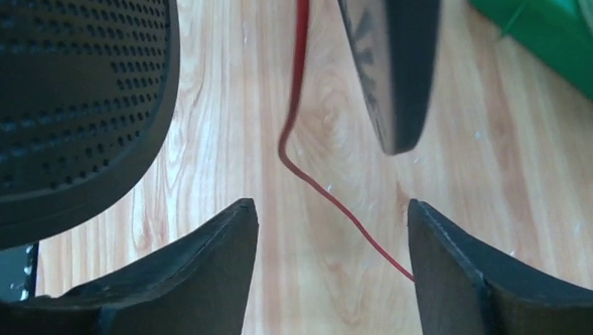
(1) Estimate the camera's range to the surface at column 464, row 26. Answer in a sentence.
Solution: Relative to the camera, the surface at column 464, row 26 sits at a depth of 26.6 cm.
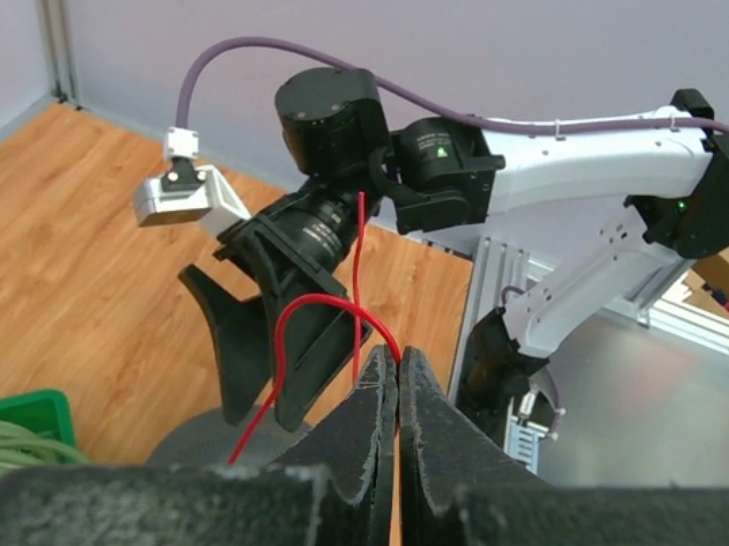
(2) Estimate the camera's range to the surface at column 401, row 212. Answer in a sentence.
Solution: Relative to the camera, the surface at column 401, row 212 sits at a depth of 42.0 cm.
